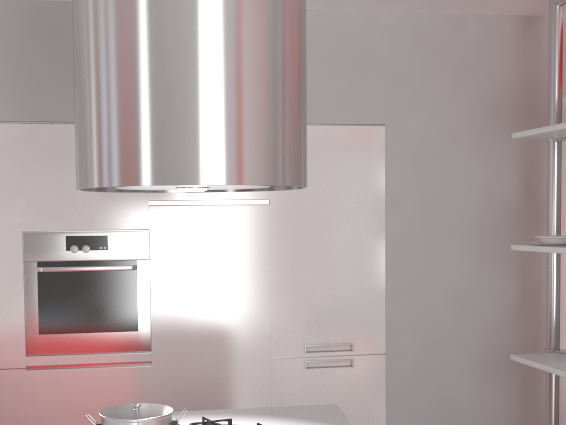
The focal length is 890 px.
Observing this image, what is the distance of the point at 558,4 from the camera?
423 centimetres

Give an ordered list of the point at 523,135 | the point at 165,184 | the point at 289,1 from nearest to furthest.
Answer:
the point at 165,184, the point at 289,1, the point at 523,135

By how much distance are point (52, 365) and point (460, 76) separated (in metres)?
2.52

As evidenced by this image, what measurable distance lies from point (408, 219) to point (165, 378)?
1473mm

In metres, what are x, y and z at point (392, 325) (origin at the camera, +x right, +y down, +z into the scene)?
(0.56, 0.58, 4.56)

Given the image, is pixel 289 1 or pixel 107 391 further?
pixel 107 391

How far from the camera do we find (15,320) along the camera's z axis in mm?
4154

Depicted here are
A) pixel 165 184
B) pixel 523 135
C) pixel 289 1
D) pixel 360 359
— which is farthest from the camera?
pixel 360 359

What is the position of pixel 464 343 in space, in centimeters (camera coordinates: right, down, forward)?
(95, 69, 464)

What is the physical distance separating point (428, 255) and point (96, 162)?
105 inches

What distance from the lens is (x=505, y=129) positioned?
15.4 ft

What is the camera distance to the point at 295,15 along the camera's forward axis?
2367 mm

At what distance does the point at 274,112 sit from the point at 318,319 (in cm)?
234

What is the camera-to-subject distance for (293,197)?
4.45m

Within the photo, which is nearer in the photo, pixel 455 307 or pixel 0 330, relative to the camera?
pixel 0 330

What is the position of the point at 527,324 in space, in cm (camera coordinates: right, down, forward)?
(129, 59, 472)

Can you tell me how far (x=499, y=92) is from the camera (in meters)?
4.69

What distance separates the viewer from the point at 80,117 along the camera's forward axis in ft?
7.68

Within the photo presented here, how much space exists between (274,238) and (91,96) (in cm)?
223

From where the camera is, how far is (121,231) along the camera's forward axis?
4268 mm

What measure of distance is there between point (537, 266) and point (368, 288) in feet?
3.07

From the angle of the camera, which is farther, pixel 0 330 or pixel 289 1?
pixel 0 330

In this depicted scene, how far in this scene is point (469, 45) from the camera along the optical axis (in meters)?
4.66
